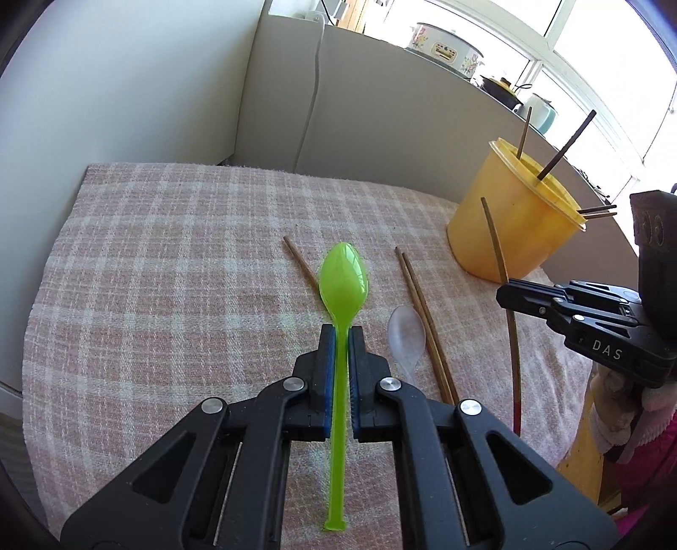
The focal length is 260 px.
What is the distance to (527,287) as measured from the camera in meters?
0.16

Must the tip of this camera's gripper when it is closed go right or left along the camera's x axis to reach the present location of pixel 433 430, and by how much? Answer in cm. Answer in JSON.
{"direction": "right", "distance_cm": 2.6}

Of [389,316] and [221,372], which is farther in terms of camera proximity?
[389,316]

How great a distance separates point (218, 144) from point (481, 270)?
0.48 metres

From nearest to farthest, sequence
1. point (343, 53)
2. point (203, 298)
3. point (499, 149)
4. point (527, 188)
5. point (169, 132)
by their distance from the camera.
point (203, 298)
point (527, 188)
point (499, 149)
point (169, 132)
point (343, 53)

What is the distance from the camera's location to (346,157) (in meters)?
0.48

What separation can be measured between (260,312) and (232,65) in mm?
397

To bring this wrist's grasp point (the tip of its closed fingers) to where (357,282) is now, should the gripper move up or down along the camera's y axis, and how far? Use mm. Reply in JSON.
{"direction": "up", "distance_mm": 28}

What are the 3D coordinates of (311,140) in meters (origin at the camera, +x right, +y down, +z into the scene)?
(-0.054, -0.251, 0.468)

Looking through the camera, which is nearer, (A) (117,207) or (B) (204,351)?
(B) (204,351)

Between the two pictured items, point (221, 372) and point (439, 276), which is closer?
point (221, 372)

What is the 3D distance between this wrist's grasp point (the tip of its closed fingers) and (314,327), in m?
0.07

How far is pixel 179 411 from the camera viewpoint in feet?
0.41

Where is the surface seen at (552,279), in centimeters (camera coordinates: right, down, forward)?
(54.3, 2.8, 50.0)

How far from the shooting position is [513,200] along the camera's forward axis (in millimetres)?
230

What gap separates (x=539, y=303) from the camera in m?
0.14

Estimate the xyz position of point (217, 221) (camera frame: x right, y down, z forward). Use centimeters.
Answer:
(-11.5, -4.4, 22.7)

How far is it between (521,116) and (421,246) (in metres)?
0.91

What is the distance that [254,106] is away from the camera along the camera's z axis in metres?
0.45

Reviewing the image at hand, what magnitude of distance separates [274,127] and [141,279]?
425mm

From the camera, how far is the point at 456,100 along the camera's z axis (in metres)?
0.34

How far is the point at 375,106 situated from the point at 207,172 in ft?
1.00

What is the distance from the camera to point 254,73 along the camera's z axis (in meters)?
0.38

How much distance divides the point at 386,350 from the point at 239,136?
50.2 centimetres

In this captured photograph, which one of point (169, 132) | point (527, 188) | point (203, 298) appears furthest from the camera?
point (169, 132)

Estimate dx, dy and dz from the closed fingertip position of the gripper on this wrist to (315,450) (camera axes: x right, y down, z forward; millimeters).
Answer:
(-15, 86, 11)

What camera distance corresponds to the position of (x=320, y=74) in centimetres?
37.0
